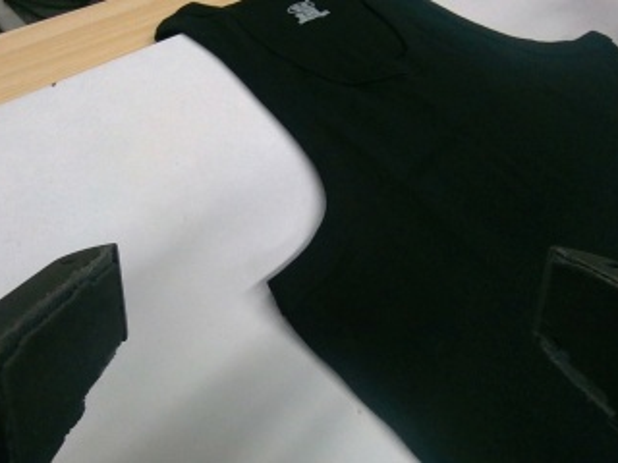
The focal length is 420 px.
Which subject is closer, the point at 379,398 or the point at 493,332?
the point at 379,398

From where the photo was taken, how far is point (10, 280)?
0.178m

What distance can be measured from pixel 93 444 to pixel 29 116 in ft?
0.600

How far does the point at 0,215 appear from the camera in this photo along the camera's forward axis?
0.194 m

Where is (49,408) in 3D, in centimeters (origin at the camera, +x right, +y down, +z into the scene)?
(-4.0, 2.7, 6.2)

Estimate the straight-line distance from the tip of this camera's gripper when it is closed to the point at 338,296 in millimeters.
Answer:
88

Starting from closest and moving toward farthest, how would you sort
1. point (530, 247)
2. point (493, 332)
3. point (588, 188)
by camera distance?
1. point (493, 332)
2. point (530, 247)
3. point (588, 188)

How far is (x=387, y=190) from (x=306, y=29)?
0.157 metres

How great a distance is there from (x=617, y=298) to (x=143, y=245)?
181 mm

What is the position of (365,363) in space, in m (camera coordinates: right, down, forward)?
(0.025, 0.057, 0.183)

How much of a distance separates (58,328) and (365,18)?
1.116 feet

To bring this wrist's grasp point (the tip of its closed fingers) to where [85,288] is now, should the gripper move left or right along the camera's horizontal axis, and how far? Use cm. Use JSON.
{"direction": "left", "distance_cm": 4.5}

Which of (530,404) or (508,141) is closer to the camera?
(530,404)

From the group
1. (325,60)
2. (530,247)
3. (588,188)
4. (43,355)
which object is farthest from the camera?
(325,60)

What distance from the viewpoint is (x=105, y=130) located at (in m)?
0.233

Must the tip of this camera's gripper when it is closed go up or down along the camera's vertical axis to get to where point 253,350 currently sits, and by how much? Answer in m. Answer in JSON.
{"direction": "down", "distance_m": 0.045}

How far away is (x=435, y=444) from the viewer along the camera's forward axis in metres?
0.169

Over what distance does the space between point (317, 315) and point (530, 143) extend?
191 millimetres

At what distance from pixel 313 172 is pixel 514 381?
143mm

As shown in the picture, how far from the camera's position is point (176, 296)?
0.613ft

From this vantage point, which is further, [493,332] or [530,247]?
[530,247]

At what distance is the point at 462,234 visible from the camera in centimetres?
22.8

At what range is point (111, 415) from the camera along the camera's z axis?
0.157 m

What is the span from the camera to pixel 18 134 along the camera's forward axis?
22.2 centimetres

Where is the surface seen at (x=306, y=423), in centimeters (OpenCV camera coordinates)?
(-0.1, 7.7, 16.7)

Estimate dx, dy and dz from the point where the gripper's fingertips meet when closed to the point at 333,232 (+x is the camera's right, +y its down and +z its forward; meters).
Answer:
(0.007, -0.006, 0.103)

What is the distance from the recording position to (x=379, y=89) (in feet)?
0.938
